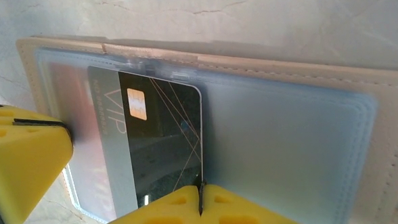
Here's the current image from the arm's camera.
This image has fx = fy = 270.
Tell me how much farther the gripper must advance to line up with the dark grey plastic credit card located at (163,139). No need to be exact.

0.02m or so.

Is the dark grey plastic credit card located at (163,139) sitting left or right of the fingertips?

For the dark grey plastic credit card located at (163,139), it's left.

